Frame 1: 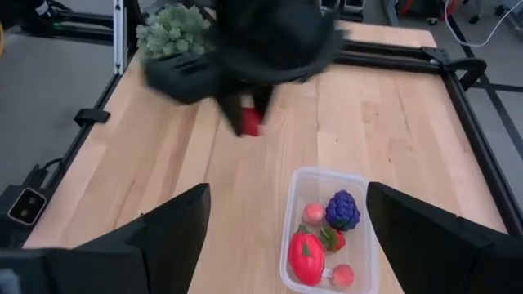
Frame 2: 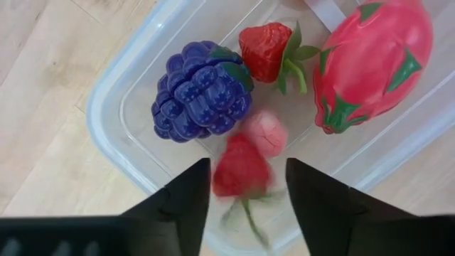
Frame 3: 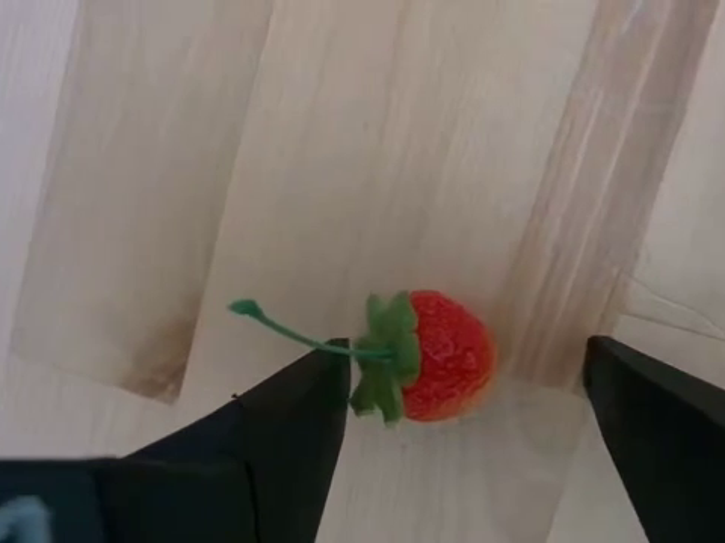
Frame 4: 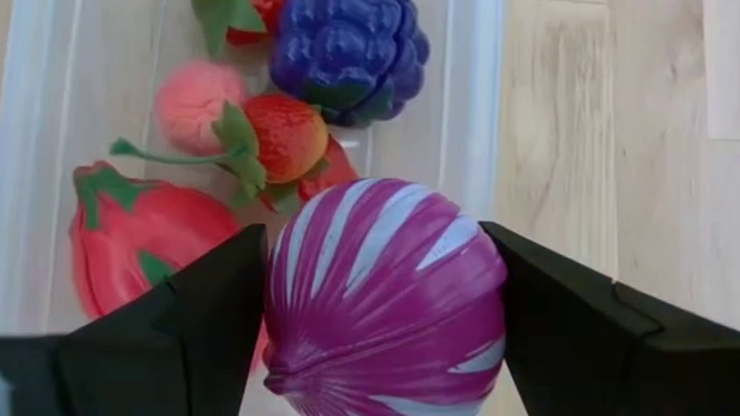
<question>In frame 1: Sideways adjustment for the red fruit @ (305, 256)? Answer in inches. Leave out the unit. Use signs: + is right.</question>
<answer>1.7</answer>
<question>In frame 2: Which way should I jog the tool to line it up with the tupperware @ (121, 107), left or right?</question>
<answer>left</answer>
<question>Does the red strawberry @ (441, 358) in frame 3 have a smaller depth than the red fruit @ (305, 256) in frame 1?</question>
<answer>Yes.</answer>
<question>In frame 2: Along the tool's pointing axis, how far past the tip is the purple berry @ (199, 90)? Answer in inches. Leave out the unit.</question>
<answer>0.4</answer>
